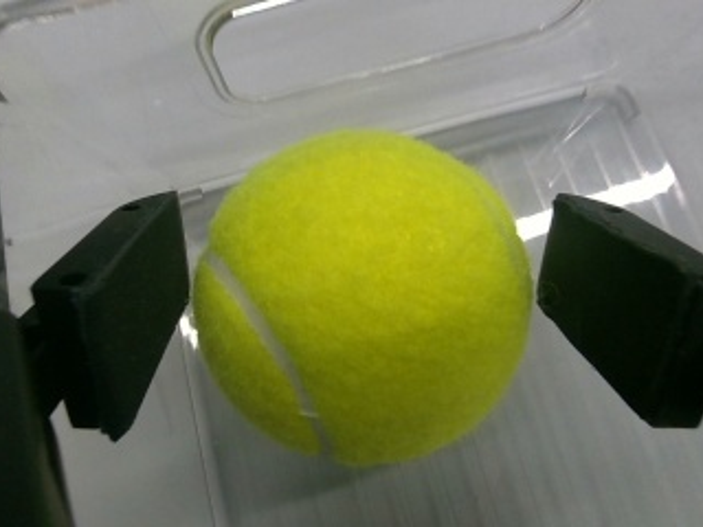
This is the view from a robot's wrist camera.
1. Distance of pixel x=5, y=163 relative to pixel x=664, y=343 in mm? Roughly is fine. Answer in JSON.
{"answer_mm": 184}
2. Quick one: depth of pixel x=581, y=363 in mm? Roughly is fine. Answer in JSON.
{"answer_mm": 124}
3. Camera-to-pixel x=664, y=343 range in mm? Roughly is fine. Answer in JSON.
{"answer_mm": 76}
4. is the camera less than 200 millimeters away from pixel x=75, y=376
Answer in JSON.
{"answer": true}
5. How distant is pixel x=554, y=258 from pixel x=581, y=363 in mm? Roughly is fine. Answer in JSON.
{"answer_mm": 39}
